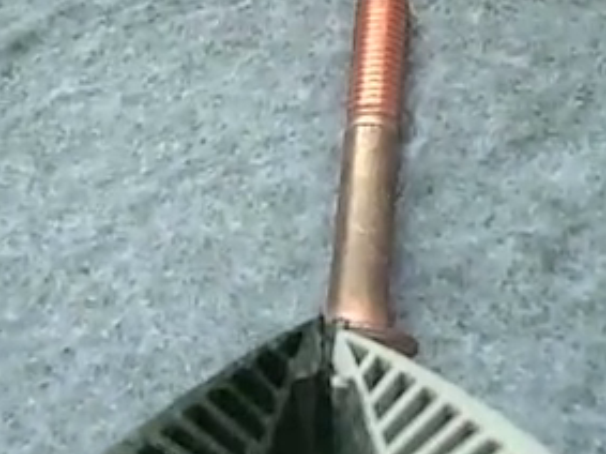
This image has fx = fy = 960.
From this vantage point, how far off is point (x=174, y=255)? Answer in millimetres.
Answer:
180
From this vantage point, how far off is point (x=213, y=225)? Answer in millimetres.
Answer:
179
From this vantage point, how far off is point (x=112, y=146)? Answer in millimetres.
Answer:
190
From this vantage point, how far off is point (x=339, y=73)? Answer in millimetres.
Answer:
180
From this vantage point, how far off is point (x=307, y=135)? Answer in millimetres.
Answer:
178
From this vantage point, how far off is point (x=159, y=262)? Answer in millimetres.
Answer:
180
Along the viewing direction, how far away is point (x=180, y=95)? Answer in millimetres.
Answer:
189
